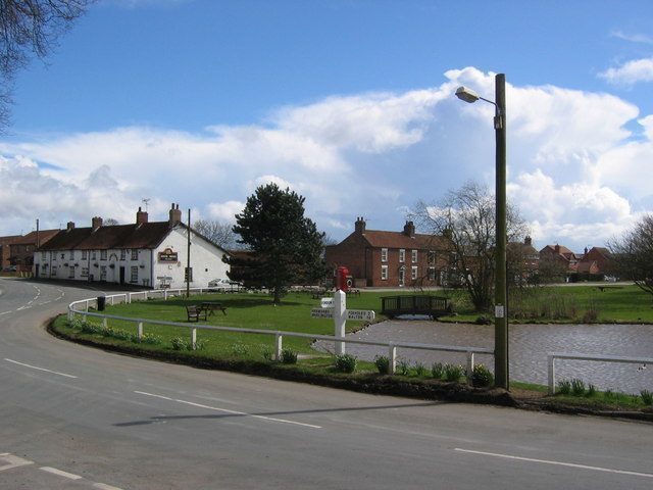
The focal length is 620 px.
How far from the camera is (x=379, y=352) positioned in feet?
78.2

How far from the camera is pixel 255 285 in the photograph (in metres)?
50.9

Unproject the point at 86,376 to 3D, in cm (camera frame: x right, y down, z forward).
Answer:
(-570, 311, 1473)

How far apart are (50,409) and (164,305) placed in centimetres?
3543

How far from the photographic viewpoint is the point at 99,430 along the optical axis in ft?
29.6

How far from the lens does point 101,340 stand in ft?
74.8

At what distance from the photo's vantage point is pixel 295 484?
644cm

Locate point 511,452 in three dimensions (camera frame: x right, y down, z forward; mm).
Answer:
(2409, 2701, 8078)

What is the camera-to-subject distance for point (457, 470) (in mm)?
7129

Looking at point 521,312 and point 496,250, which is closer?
point 496,250

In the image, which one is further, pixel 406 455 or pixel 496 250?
pixel 496 250

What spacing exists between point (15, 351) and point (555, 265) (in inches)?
1534

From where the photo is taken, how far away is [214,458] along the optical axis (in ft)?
24.6

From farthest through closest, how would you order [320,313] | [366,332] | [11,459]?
[366,332], [320,313], [11,459]

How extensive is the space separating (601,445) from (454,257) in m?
40.0

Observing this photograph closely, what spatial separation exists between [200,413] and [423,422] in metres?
3.74

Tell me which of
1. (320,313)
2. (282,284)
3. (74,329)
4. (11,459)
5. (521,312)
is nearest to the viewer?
(11,459)

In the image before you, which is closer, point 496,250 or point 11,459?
point 11,459

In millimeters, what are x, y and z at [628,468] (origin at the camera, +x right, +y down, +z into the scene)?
(3559, 2632, 7332)

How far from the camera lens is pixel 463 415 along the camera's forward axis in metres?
10.9

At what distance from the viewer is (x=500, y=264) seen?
12.8 meters

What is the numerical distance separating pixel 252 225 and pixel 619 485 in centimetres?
4599

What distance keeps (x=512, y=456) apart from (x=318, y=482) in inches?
109
